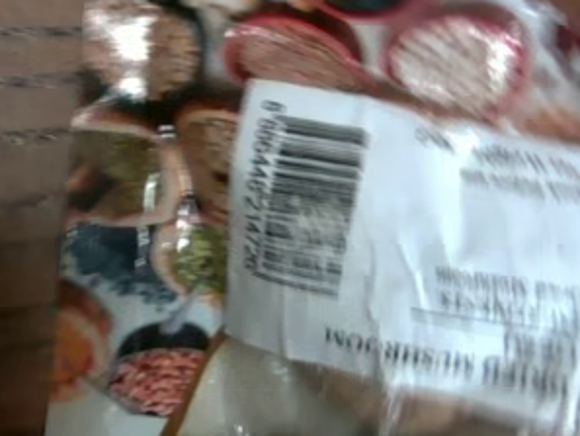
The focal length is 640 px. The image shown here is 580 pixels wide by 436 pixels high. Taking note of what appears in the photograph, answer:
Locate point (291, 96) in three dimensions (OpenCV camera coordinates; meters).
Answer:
(0.000, -0.019, 0.104)

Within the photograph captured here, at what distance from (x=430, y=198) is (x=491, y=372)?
30 millimetres

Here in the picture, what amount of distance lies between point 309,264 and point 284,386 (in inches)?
0.75

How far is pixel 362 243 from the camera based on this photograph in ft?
0.330

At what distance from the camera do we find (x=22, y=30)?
0.089m

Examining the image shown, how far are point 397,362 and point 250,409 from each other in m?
0.024

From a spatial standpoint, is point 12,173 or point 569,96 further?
point 569,96

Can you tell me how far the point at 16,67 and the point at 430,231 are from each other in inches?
2.65

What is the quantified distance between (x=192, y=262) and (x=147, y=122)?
0.023 metres

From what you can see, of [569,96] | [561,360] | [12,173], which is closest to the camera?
[12,173]

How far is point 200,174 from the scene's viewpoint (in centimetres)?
9.8

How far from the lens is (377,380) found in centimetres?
10.0

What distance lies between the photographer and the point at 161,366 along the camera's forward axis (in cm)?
9.3

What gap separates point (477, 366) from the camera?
10.4cm

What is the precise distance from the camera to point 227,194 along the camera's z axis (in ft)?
0.322

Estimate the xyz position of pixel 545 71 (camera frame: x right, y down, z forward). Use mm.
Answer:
(51, -30, 136)

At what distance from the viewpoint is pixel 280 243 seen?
0.322ft

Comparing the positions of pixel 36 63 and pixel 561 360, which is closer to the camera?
pixel 36 63

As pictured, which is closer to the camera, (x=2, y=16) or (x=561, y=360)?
(x=2, y=16)

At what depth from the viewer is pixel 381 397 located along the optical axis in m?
0.101

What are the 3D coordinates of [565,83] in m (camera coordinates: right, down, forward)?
(0.056, -0.028, 0.139)

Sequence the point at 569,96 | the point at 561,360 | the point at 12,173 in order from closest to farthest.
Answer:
the point at 12,173, the point at 561,360, the point at 569,96

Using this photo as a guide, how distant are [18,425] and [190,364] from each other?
1.02 inches
